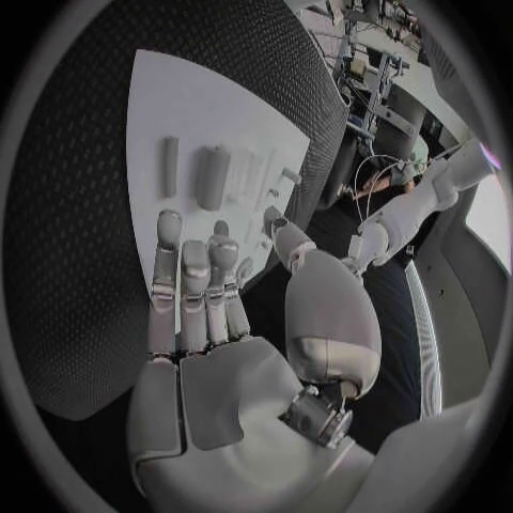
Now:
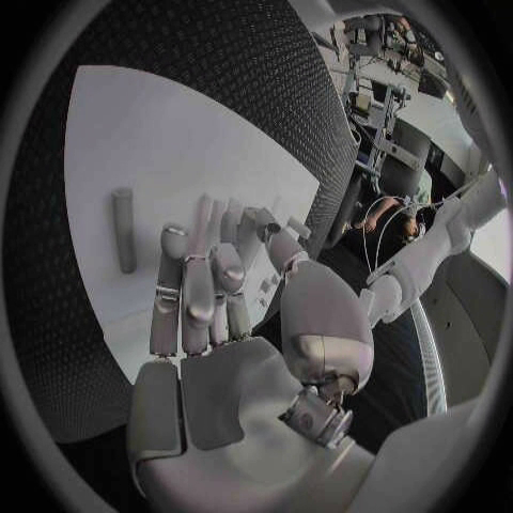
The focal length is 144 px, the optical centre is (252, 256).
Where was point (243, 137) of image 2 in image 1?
[246, 103]
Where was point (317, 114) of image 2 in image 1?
[306, 81]
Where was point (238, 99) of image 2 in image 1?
[242, 76]
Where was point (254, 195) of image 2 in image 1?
[255, 147]
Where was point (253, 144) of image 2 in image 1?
[254, 108]
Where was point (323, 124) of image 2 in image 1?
[311, 89]
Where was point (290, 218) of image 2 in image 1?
[284, 168]
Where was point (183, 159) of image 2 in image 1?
[206, 119]
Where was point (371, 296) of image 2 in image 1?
[361, 242]
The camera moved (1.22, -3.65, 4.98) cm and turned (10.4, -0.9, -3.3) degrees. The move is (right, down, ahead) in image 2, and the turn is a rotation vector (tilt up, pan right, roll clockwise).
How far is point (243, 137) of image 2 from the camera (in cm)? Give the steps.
In image 1: (246, 103)
Lens distortion: too large to triangulate
Depth ≈ 11.8 cm
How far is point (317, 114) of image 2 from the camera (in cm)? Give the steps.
In image 1: (306, 81)
Lens distortion: too large to triangulate
Depth ≈ 17.9 cm
